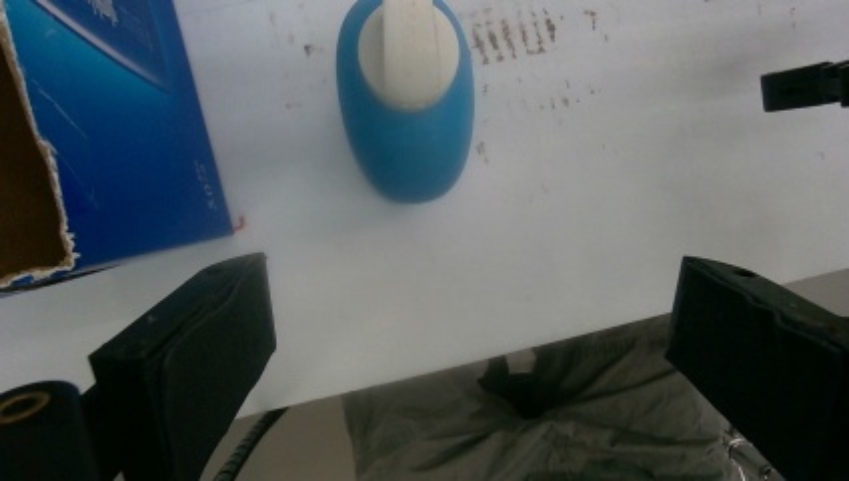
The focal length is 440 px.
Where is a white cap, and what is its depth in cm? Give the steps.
Pixel: (407, 37)
Endpoints: (359, 55), (457, 55)
Span in the image = 457 - 359 = 98 px
Actual span ≈ 3.1 cm
Depth = focal length × actual span / span in the image = 440 × 3.1 / 98 = 13.9 cm
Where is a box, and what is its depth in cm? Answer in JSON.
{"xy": [113, 195], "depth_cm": 18.8}
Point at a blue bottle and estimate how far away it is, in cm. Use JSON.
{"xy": [405, 83], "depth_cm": 13.7}
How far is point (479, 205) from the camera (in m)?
0.336
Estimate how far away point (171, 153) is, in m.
0.250
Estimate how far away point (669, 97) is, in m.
0.340
